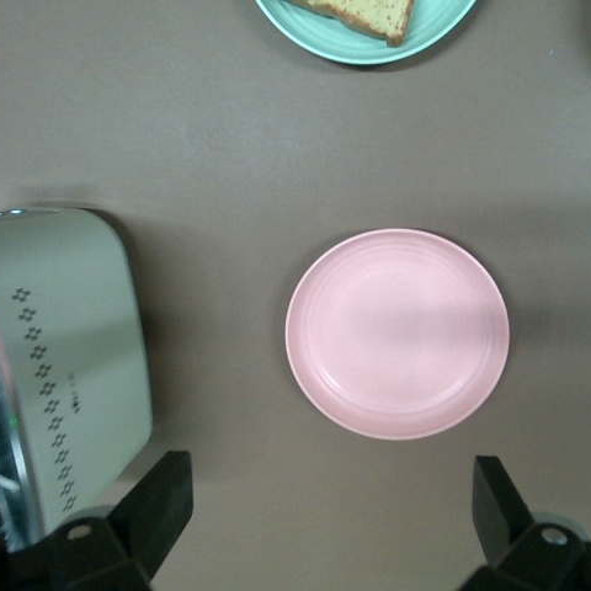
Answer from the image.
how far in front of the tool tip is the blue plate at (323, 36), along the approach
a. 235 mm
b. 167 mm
a.
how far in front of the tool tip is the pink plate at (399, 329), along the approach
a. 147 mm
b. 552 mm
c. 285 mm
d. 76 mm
c.
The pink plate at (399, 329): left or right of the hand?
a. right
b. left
a.
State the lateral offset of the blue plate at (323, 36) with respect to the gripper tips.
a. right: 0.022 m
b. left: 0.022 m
b.
